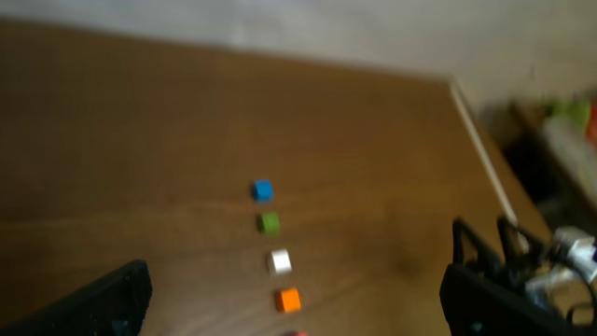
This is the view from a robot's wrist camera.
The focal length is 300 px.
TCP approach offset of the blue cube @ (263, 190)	0.374 metres.
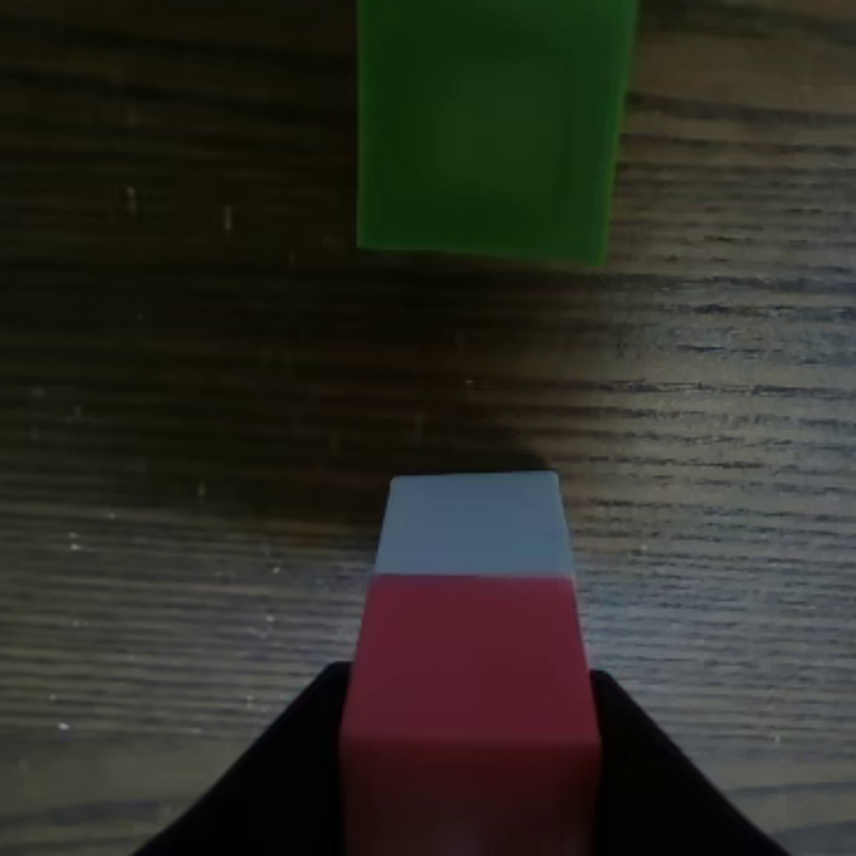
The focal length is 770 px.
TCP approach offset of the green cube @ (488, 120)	0.008 metres.
